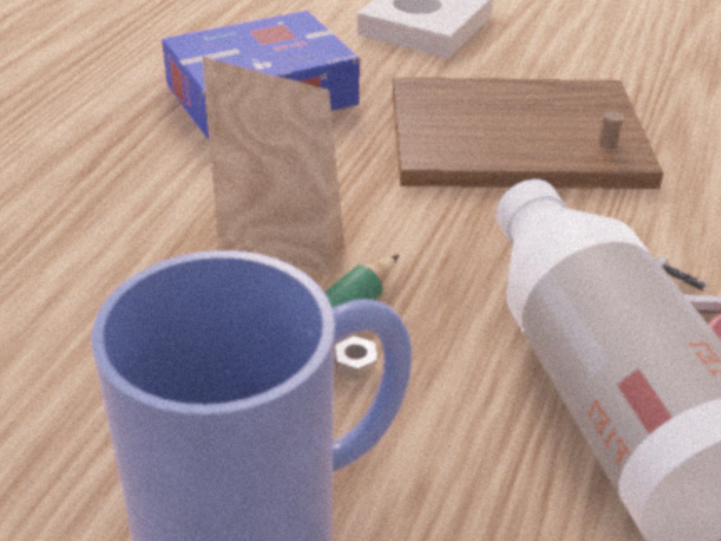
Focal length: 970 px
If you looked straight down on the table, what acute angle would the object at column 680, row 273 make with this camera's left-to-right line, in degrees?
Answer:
42°
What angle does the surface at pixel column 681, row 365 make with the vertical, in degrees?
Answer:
80°
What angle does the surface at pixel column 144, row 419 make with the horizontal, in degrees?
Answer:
90°
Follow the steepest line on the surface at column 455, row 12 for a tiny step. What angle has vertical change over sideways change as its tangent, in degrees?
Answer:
0°
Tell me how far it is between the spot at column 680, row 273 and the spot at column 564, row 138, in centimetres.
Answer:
11.9 cm
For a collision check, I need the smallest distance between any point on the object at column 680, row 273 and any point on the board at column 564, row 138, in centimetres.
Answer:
6.8 cm
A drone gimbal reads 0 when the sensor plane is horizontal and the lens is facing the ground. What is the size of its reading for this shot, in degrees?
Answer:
51°
